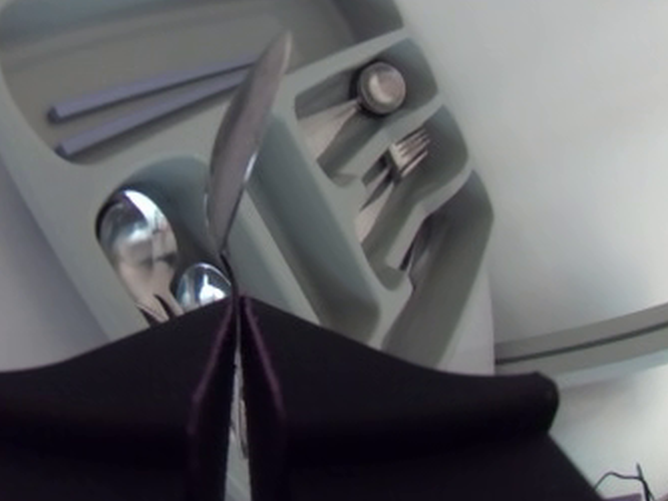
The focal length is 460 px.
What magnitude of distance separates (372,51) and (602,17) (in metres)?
0.399

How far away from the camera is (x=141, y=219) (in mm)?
156

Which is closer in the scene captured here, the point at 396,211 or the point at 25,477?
the point at 25,477

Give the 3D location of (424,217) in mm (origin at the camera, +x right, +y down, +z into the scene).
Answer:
(73, -25, 360)

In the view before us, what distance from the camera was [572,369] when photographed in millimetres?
476

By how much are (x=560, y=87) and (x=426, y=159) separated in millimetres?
299

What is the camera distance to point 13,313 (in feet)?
0.429

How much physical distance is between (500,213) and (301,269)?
1.746ft

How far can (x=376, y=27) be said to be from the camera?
0.369 m

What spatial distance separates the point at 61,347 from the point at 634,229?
0.740 meters

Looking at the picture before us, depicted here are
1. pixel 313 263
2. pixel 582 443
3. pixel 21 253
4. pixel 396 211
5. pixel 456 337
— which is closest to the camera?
pixel 21 253

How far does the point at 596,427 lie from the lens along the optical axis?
0.841 m

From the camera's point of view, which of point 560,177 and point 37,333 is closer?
point 37,333

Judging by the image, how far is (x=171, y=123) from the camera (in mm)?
201

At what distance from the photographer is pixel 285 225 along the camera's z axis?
8.99 inches

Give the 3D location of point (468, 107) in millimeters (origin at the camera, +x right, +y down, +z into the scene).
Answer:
(196, -194, 604)

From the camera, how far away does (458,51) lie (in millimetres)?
561
